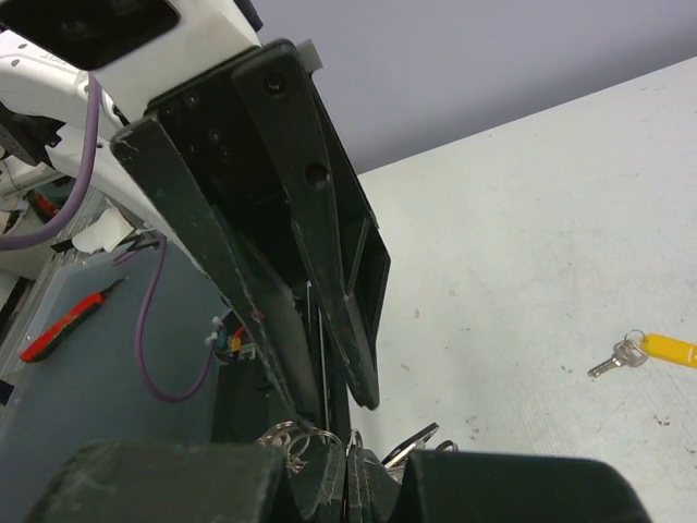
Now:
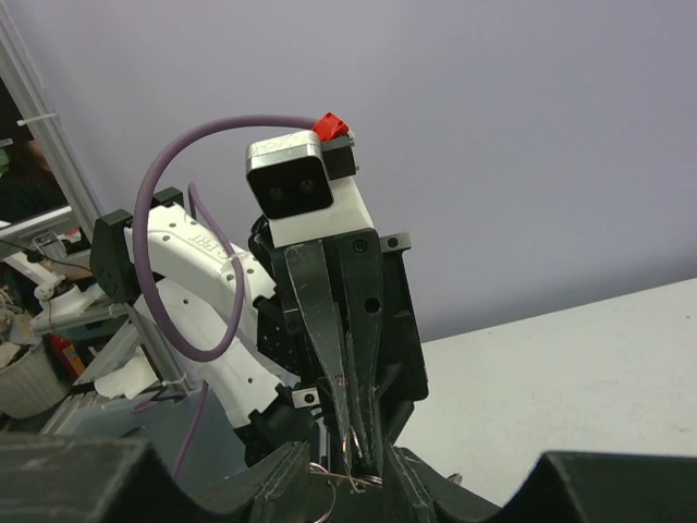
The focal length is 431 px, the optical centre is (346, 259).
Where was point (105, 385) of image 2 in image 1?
[82, 240]
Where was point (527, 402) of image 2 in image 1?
[531, 208]
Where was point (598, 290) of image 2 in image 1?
[623, 69]
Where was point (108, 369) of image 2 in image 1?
[83, 225]
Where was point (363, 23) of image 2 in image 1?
out of view
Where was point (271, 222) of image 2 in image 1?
moved
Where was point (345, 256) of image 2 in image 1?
moved
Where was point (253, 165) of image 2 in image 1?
moved
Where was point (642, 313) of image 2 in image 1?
[676, 89]
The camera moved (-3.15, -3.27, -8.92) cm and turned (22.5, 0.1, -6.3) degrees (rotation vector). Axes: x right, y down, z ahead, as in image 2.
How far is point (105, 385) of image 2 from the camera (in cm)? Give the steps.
In image 1: (82, 240)
Lens distortion: small
With the camera's turn undone = (82, 240) rotated by (-22.5, -0.1, 6.3) degrees = (62, 384)
Disparity in x = 62 - 105 = -43 px
Pixels from centre = 62 - 346 = -284 px
Depth = (focal length * move right - pixels from centre * move ahead) / disparity = (431 * (-3.15) - (-284) * (-8.92)) / (-43) = (-1357.65 - 2533.28) / (-43) = -3890.93 / (-43) = 90.5 cm
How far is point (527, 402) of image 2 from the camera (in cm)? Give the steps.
In image 1: (531, 208)
Lens distortion: small
With the camera's turn undone = (531, 208) rotated by (-22.5, -0.1, 6.3) degrees = (533, 402)
Disparity in x = 533 - 527 = 6 px, too small to triangulate
Depth by eye ≈ 59.6 cm
